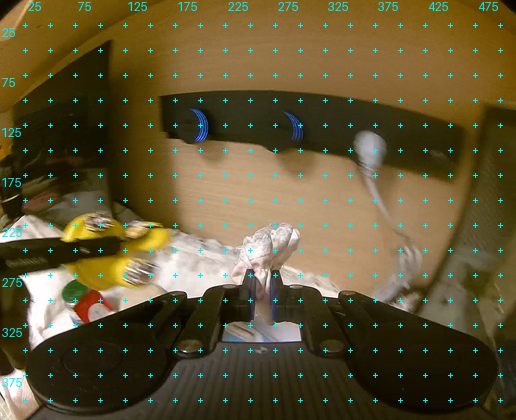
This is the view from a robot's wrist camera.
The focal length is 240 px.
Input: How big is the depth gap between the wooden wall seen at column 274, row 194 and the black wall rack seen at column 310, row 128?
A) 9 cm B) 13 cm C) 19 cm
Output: A
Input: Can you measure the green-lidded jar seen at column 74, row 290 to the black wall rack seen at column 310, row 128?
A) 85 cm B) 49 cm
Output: B
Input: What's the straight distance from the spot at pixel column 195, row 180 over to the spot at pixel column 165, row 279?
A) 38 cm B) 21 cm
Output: B
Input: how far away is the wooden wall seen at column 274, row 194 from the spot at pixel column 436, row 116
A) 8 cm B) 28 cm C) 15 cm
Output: B
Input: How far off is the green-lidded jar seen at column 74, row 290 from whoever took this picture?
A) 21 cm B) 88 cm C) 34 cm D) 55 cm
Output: C
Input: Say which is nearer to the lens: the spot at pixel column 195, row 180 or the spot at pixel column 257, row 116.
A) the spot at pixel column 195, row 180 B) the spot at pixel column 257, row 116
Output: B
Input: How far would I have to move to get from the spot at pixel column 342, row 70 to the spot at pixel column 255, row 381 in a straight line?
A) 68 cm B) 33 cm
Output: B
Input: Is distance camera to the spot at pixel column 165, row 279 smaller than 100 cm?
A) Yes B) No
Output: A
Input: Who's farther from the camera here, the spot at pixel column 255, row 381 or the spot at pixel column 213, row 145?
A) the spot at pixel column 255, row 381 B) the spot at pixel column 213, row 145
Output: B
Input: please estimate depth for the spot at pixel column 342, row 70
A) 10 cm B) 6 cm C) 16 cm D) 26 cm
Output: D
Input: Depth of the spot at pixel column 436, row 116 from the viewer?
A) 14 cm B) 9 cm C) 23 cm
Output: C
